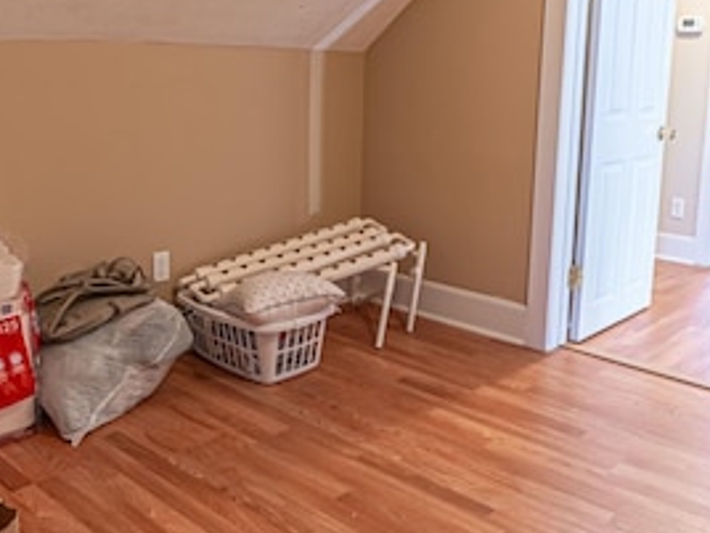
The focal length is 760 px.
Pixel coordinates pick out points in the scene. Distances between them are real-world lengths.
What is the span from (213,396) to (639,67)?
219 cm

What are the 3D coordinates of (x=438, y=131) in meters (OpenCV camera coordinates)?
(0.36, -0.59, 3.23)

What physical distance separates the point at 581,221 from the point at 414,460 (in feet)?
4.19

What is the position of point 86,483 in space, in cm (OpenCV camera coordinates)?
(-72, 57, 211)

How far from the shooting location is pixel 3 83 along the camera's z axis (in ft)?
7.82

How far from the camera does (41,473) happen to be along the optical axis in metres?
2.16

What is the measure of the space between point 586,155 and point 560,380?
873 millimetres

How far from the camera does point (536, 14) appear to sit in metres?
2.80

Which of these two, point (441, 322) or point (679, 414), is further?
point (441, 322)

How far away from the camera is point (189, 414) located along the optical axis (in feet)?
8.23

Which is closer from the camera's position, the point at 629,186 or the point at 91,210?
the point at 91,210

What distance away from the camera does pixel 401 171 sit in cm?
341

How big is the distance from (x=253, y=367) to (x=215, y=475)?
613 mm

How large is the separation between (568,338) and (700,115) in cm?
201

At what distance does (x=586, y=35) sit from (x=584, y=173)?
1.75 ft

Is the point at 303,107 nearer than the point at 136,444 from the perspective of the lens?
No

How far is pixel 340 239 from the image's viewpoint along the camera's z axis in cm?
322

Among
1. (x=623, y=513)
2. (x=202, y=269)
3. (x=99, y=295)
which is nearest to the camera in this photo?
(x=623, y=513)

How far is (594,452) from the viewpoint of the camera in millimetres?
2327

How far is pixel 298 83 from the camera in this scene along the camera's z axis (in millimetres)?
3232

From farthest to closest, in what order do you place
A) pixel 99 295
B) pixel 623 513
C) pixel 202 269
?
pixel 202 269 > pixel 99 295 > pixel 623 513

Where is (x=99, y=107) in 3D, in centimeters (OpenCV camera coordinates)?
(-90, -57, 262)

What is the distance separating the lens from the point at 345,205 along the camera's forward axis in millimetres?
3583
